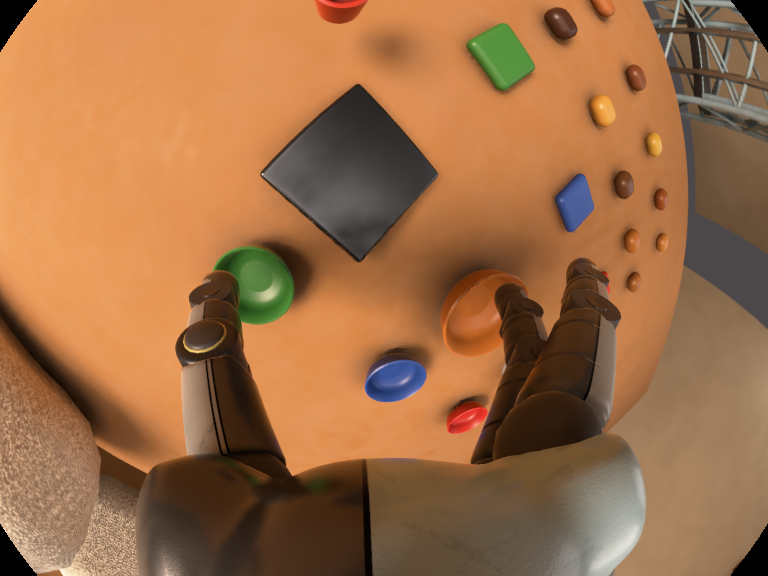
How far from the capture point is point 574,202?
0.24m

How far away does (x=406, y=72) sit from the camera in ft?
0.54

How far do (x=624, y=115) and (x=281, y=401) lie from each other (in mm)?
591

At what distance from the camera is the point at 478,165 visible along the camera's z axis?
0.21m

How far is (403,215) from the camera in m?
0.22

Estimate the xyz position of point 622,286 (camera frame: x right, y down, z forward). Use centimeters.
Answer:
(44.2, -0.3, 36.7)

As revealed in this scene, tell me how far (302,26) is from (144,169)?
169 millimetres

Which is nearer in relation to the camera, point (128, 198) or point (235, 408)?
point (235, 408)

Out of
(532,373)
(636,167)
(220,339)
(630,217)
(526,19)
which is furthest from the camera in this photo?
(630,217)

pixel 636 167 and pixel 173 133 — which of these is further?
pixel 636 167

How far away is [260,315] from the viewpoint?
21.6cm

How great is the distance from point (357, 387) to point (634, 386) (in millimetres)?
1322

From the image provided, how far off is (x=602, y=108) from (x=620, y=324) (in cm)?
47.1

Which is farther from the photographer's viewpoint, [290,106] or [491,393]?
[491,393]

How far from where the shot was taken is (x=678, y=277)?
1.515 ft

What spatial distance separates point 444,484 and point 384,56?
0.781 ft

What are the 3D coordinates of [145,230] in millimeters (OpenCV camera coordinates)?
(-212, -51, 171)

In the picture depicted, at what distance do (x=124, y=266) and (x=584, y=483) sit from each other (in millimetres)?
325

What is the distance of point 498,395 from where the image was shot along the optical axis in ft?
0.29

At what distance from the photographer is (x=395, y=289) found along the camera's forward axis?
25.9 centimetres

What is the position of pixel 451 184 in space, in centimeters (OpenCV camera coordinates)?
(5.8, -9.0, 21.9)

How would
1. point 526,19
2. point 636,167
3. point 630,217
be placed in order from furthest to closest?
1. point 630,217
2. point 636,167
3. point 526,19

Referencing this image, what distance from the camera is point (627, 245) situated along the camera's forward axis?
29.7 cm
